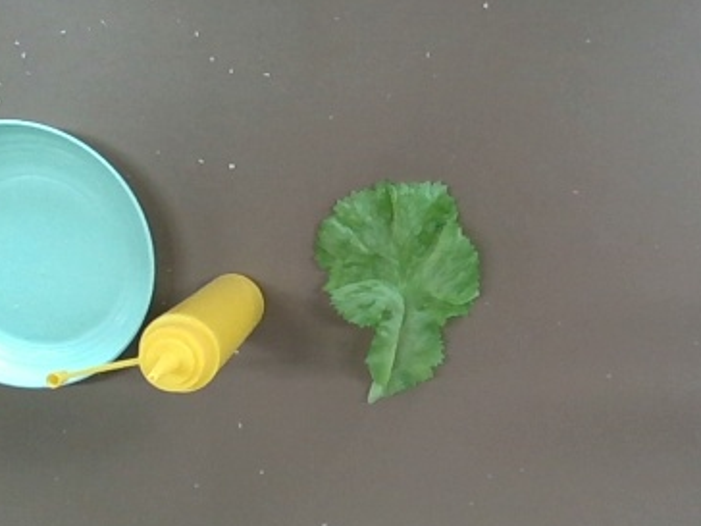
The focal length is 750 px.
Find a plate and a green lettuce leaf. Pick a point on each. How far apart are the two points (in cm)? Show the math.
Plate: at (18, 232), depth ≈ 55.5 cm
Green lettuce leaf: at (395, 255), depth ≈ 54.7 cm
Offset across the image ≈ 28.4 cm
Depth offset = 55.5 - 54.7 = 0.8 cm
Distance = sqrt(offset across the image^2 + depth offset^2) = sqrt(28.4^2 + 0.8^2) = 28.4 cm
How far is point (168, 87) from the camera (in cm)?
53.7
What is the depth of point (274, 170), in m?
0.547
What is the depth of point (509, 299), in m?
0.563
